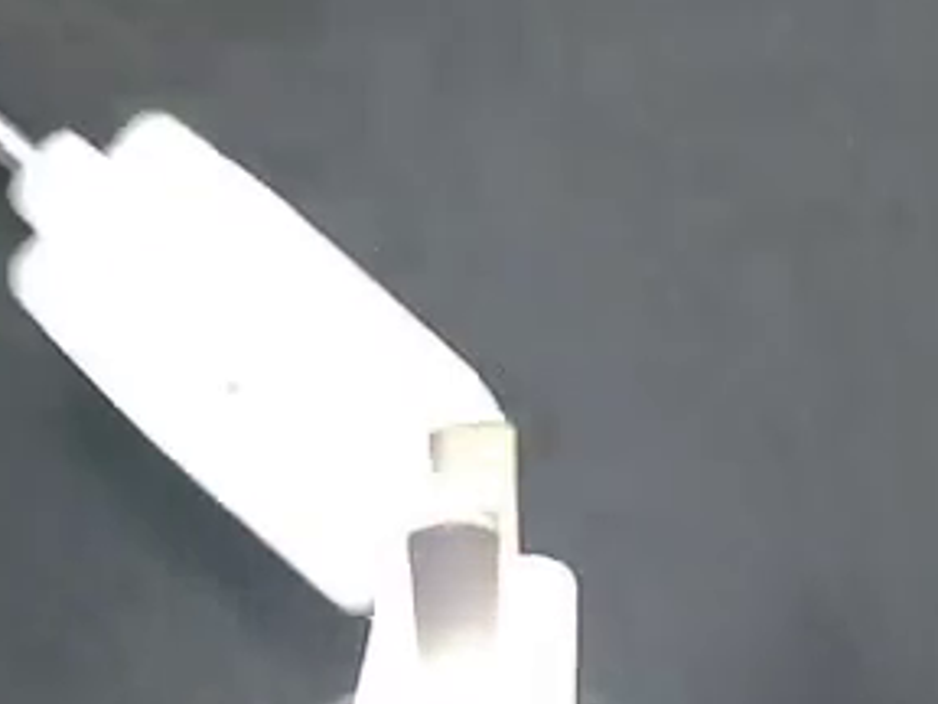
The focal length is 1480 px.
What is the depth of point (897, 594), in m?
0.194
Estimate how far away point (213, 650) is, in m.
0.183
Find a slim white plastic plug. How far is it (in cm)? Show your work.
Pixel: (268, 366)
Edge pixels: (150, 437), (325, 239)
Apparent size = sqrt((325 - 150)^2 + (437 - 239)^2) = 264 px
Physical size: about 3.0 cm
Distance = focal length * physical size / apparent size = 1480 * 3.0 / 264 = 16.8 cm
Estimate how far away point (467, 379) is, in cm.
17.1
